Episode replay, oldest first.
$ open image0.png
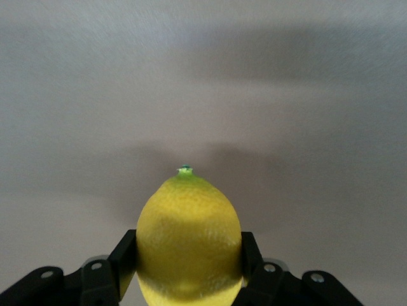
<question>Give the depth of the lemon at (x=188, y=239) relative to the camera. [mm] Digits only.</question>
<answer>124</answer>
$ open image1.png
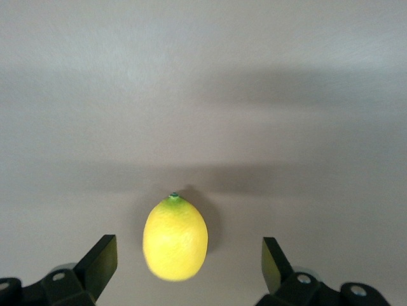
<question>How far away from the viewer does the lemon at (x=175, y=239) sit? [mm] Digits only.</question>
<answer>190</answer>
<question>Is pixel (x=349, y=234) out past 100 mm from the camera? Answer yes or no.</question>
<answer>yes</answer>
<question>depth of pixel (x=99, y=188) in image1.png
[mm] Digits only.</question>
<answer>220</answer>
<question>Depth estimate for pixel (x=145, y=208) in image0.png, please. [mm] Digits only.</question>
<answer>144</answer>
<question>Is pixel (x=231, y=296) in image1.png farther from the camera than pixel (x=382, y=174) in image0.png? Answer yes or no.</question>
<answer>yes</answer>
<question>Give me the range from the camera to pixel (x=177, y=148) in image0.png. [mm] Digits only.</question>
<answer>173</answer>
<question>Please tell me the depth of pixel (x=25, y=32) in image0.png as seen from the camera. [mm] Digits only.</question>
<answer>147</answer>
